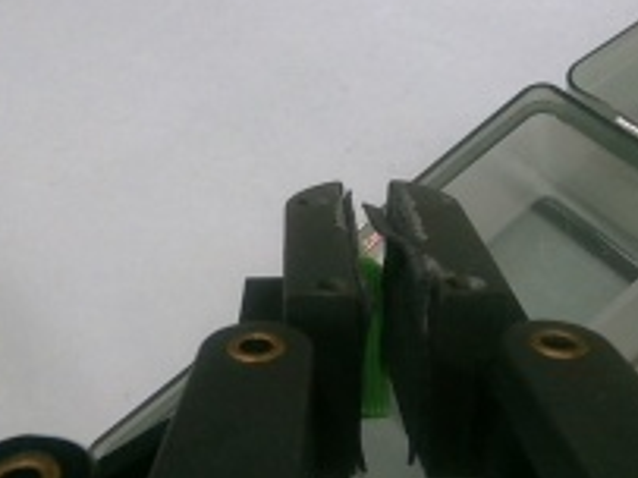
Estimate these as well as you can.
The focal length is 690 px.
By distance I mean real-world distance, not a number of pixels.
A straight line from pixel <17, 48> to pixel <454, 319> would be 28.4 cm long.
The z-distance from the camera to pixel <67, 334> is 21.3 cm.
Seen from the camera, pixel <17, 48> lies at a depth of 30.2 cm.
As for pixel <249, 127> and pixel <275, 416>, the farther away is pixel <249, 127>.
